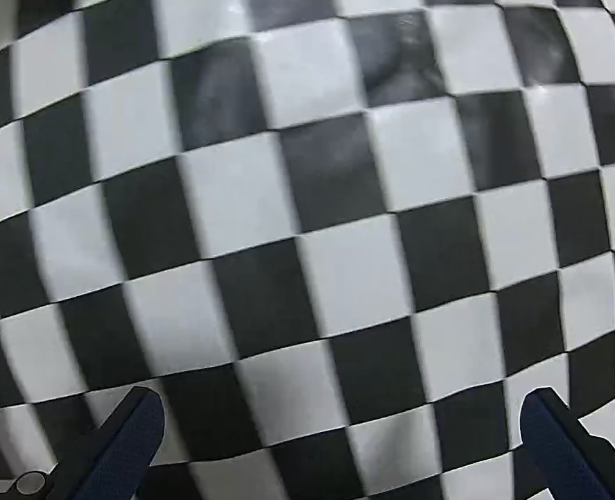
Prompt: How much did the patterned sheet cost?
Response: Can't tell from the photo.

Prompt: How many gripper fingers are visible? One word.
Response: Two

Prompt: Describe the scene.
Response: A black and white checkered sheet fills almost the whole view, with a slightly wrinkled and shiny surface. Two dark gripper fingers reach in from the bottom corners, and nothing is held between them.

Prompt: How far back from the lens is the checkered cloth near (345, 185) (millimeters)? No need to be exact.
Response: 133

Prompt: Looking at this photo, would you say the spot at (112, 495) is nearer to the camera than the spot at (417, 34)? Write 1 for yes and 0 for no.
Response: 1

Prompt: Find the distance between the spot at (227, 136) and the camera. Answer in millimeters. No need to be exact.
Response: 130

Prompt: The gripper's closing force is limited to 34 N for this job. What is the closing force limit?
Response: The closing force limit is 34 N.

